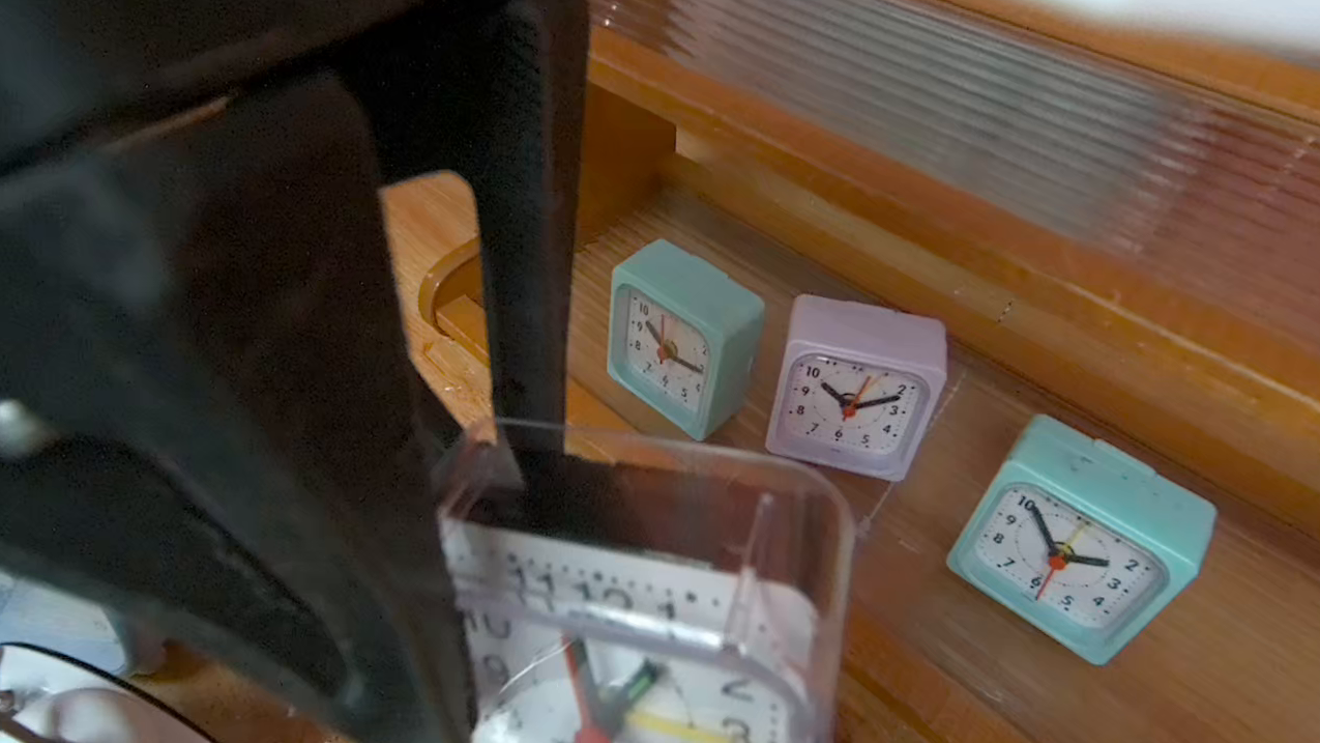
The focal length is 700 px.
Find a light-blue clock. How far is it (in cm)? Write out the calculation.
Position in the image: (1081, 544)
Opposite edges: (1035, 625), (1135, 459)
Apparent size = sqrt((1135 - 1035)**2 + (625 - 459)**2) = 194 px
Real size ~ 6.6 cm
Distance = focal length * real size / apparent size = 700 * 6.6 / 194 = 23.8 cm
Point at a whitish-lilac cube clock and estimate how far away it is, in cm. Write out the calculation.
Position in the image: (867, 354)
Opposite edges: (842, 468), (877, 306)
Apparent size = sqrt((877 - 842)**2 + (468 - 306)**2) = 166 px
Real size ~ 6.6 cm
Distance = focal length * real size / apparent size = 700 * 6.6 / 166 = 27.8 cm
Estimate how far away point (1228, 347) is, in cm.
15.1
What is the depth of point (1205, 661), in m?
0.270
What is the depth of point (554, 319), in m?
0.103
